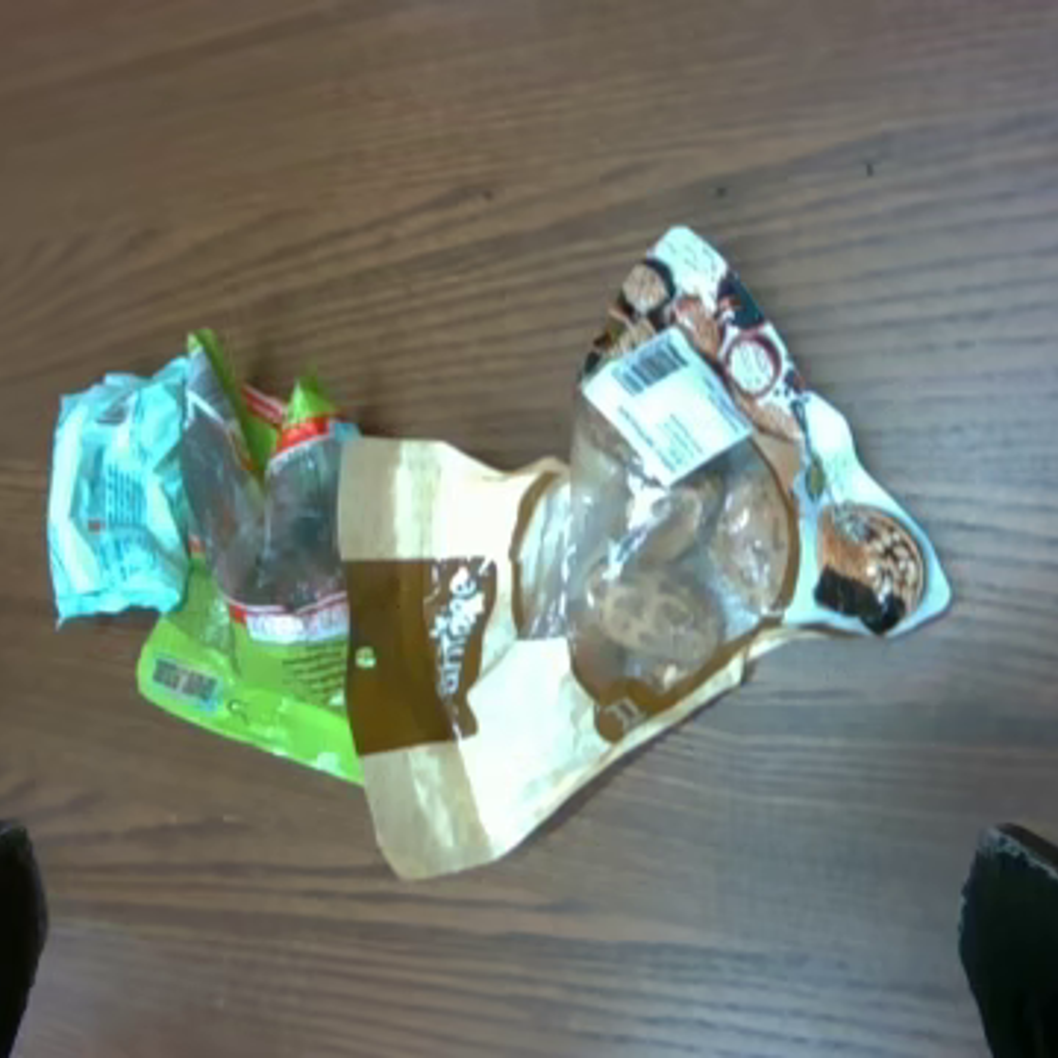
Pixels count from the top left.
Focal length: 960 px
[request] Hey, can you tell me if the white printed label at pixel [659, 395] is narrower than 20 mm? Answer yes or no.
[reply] no
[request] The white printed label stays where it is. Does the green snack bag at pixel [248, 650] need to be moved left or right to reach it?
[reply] right
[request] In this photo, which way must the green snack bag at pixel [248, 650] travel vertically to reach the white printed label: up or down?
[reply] up
